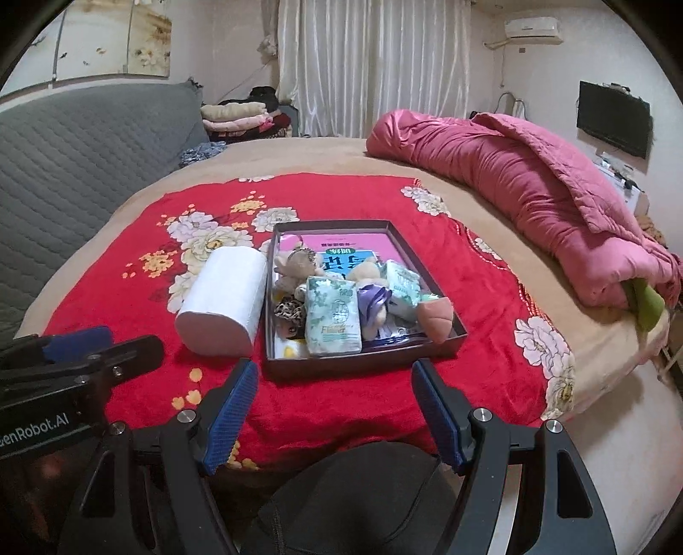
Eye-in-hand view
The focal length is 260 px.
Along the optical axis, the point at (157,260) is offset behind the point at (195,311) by 20.0 cm.
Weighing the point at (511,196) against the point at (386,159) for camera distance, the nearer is the point at (511,196).
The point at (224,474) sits 23.3 cm from the camera.
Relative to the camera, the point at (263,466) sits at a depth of 21.9 cm.
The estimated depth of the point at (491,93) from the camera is 222.9 cm.
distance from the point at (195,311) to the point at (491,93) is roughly 391.3 cm
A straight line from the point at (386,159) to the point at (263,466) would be 127.2 cm long.
